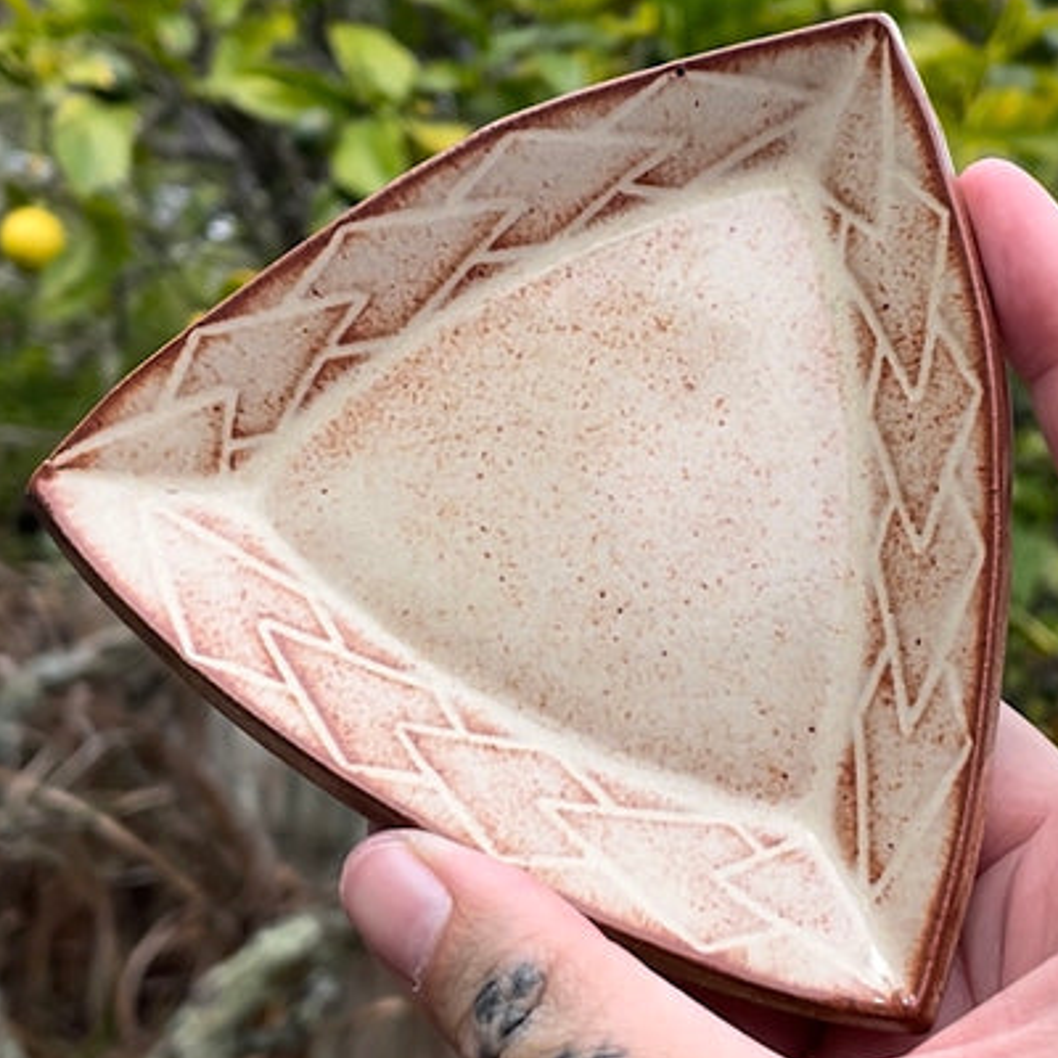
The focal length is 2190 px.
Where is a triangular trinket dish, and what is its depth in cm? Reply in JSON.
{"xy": [612, 517], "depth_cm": 26.1}
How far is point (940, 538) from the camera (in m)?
0.251
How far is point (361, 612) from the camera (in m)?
0.256
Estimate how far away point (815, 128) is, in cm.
26.5
